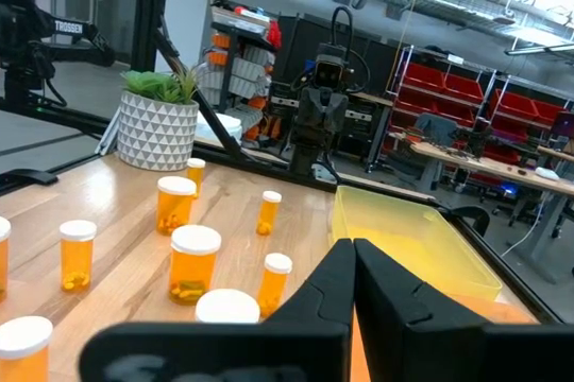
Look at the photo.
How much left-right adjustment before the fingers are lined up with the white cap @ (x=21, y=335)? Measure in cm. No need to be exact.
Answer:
Probably 18 centimeters left.
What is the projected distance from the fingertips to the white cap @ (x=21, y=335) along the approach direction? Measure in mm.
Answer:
About 54 millimeters, forward only.
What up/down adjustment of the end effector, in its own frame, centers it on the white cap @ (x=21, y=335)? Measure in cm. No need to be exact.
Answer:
You'd move 9 centimeters down.
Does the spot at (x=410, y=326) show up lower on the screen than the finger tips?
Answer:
Yes.
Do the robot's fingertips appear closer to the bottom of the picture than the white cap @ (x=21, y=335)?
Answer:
No.
